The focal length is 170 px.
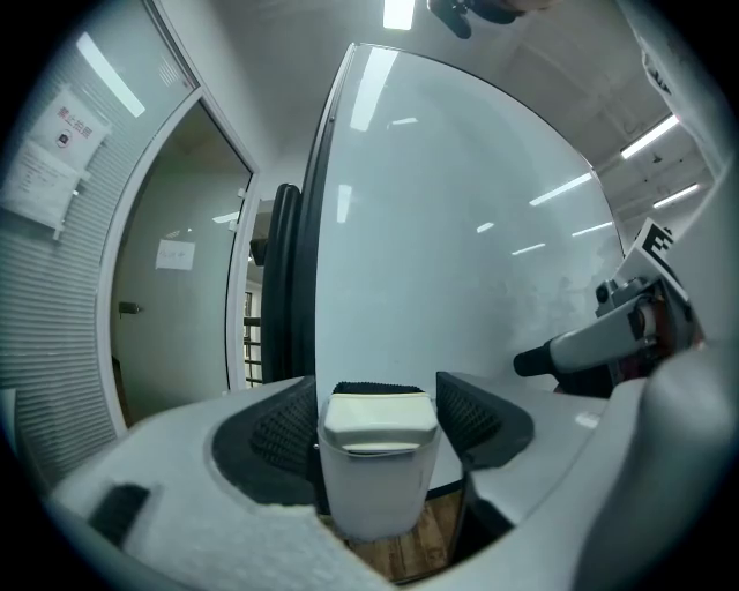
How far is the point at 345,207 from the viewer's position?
14.3 centimetres

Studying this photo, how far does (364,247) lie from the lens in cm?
14.2

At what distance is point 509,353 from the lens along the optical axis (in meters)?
0.157

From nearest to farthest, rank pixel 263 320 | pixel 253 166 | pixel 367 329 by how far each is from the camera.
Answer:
pixel 263 320
pixel 367 329
pixel 253 166

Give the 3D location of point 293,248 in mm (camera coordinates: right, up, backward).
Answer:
(-61, 36, -127)

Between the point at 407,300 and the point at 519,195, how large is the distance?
0.781ft

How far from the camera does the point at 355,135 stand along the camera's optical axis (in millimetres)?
153

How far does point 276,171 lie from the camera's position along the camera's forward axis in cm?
140.5

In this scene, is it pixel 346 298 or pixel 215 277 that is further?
pixel 215 277

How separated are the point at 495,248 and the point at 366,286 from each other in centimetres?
15.0

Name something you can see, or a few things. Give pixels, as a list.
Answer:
- box (366, 491)
- eraser (379, 419)

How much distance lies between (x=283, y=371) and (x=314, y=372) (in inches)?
0.92

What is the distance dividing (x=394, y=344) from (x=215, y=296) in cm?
149.8

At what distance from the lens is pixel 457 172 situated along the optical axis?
0.169m

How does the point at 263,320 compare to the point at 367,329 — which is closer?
the point at 263,320

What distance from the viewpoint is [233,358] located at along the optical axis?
43.34 inches

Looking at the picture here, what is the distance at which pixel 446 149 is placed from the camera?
0.562 ft

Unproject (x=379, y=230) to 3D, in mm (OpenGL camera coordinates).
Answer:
(6, 56, -145)
